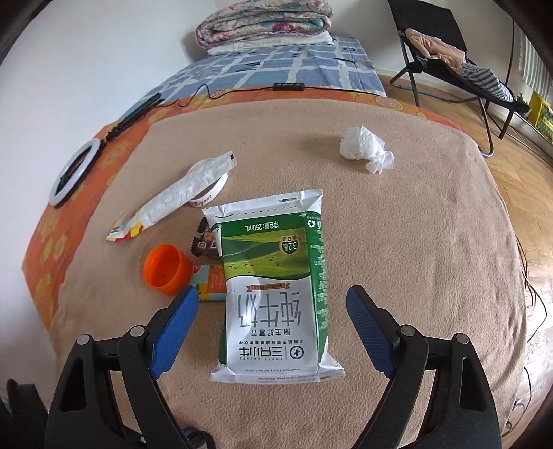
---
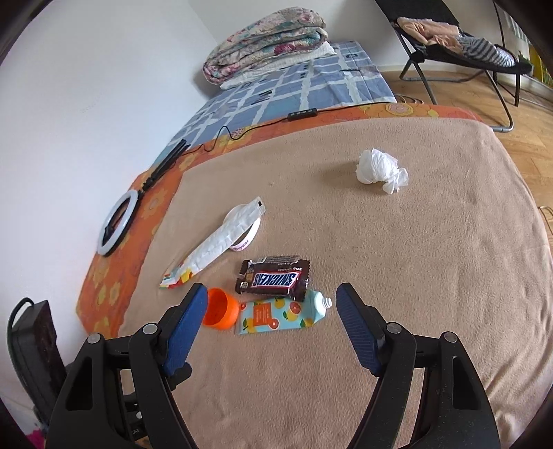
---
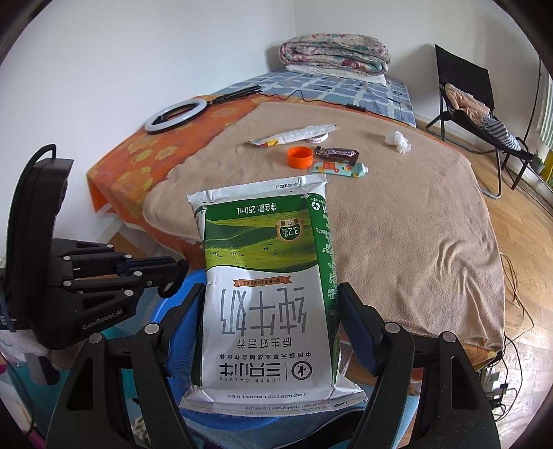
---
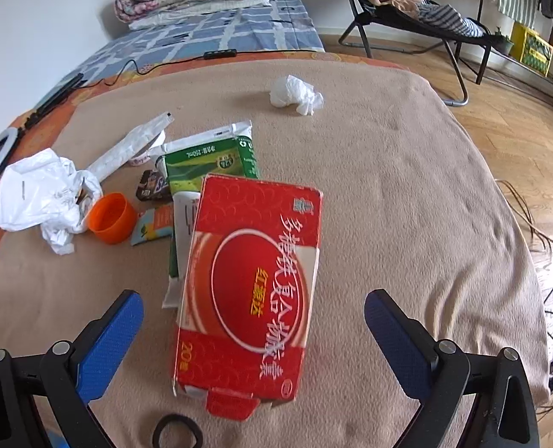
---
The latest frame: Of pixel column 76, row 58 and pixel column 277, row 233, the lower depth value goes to pixel column 277, row 233.
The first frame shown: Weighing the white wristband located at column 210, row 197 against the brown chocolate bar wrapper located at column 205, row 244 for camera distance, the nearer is the brown chocolate bar wrapper.
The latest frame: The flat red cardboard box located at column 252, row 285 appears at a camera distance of 14.3 centimetres.
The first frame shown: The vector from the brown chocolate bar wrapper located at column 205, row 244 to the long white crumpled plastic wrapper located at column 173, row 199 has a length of 7.0 centimetres.
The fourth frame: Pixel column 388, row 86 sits 34.1 centimetres from the camera.
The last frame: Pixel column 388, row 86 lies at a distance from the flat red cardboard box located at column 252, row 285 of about 36.7 centimetres.
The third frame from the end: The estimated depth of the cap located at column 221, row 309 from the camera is 21.7 centimetres.
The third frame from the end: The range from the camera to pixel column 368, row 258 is 19.3 centimetres.
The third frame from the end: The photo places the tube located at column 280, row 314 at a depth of 19.3 centimetres.
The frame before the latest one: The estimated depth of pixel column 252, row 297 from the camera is 9.3 centimetres.
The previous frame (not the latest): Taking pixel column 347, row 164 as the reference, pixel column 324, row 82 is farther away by 57.3 centimetres.
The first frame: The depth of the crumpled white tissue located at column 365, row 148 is 20.1 centimetres.
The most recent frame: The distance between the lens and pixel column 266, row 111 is 29.9 centimetres.
